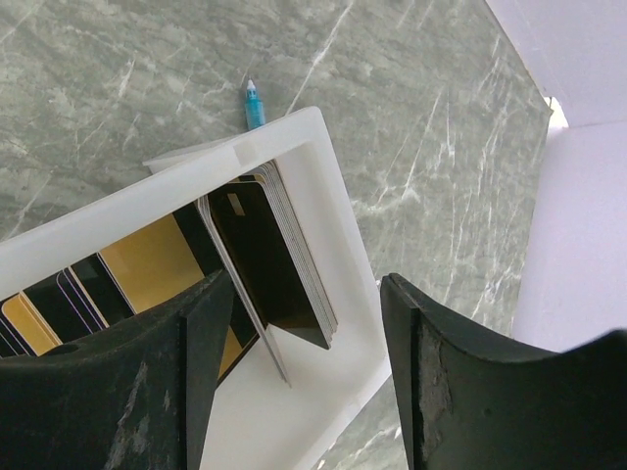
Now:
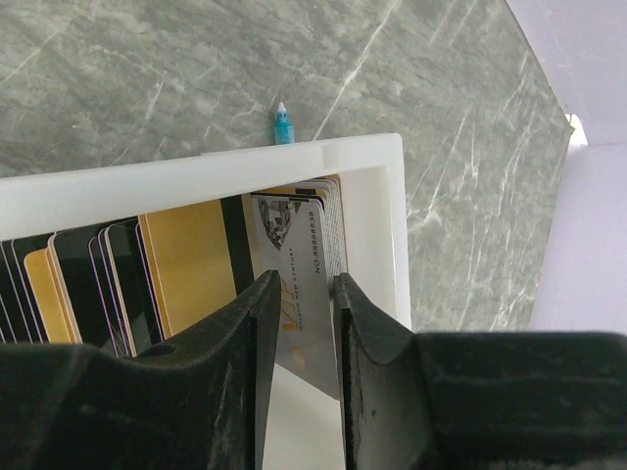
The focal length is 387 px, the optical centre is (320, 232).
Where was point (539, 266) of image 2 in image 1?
[524, 246]
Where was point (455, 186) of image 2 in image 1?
[431, 164]
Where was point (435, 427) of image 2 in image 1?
on the gripper
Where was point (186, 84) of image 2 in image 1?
[157, 63]
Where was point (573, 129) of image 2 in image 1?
[552, 111]
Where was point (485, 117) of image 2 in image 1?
[459, 98]
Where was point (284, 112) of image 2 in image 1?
[253, 89]
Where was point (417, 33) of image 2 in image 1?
[385, 16]
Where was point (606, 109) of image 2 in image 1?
[583, 89]
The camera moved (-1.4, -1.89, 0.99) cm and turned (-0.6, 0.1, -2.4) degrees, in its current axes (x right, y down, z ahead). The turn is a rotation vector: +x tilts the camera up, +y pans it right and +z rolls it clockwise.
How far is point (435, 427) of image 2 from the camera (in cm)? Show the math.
Match in image 1: it moves with the camera, so can't triangulate
Depth by eye ≈ 3.2 cm
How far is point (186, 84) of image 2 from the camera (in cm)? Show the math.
Match in image 1: (157, 63)
Lens distortion: small
Without the rotation = (157, 63) rotated by (0.6, -0.1, 2.4) degrees = (163, 51)
Parallax in y = 51 - 84 = -33 px
Pixels from centre = 51 - 232 = -181 px
Depth = (focal length × move down - pixels from centre × move ahead) / parallax = (387 × (-1.89) - (-181) × 0.99) / (-33) = (-731.43 - (-179.19)) / (-33) = -552.24 / (-33) = 16.7 cm
